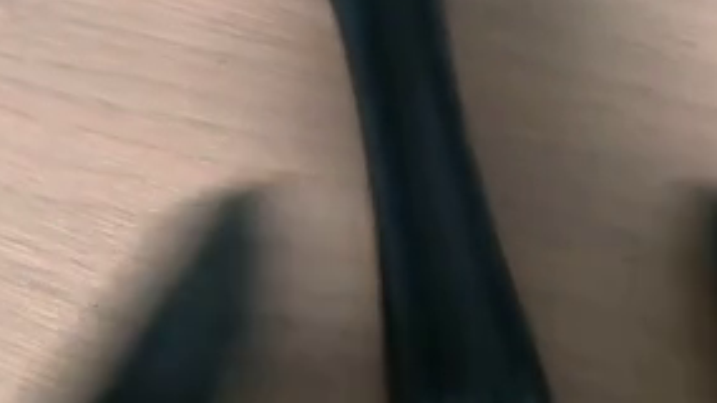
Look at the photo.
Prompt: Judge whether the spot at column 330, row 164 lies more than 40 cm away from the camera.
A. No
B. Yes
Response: A

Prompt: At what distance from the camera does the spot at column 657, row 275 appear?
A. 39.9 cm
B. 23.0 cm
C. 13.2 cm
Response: C

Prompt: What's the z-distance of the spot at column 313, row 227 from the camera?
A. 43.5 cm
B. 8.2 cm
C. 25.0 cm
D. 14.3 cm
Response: D

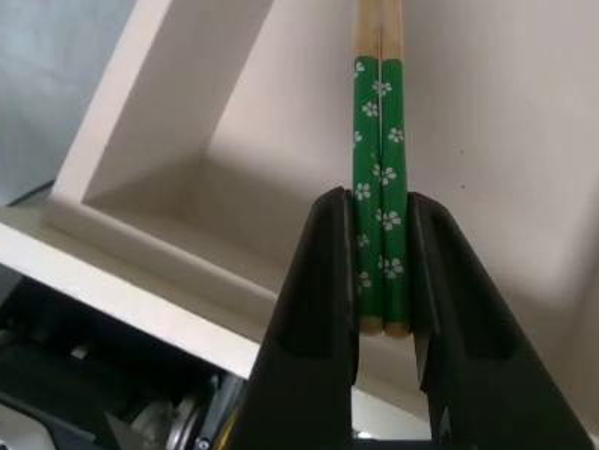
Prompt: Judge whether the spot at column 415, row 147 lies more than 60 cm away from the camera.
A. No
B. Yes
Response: A

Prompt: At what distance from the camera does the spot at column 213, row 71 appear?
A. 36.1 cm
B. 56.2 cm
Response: A

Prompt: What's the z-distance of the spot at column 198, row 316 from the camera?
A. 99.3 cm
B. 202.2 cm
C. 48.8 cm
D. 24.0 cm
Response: D

